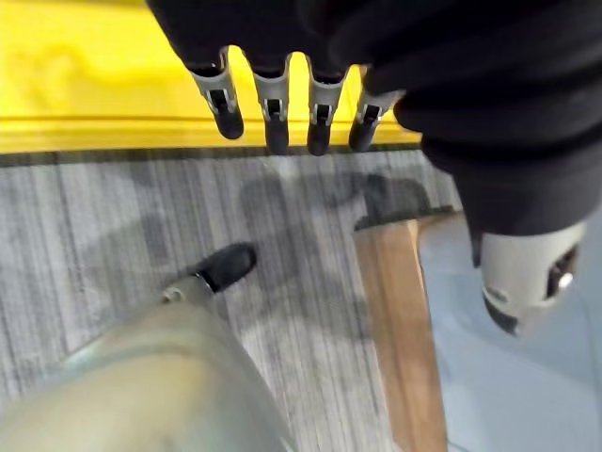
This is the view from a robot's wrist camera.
depth diff the surface at (436,304) - the surface at (580,199) (centimetres):
42.8
farther object (the surface at (287,47) | the surface at (30,279)):
surface at (30,279)
viewer distance to the surface at (337,156) (centimetres):
68.8
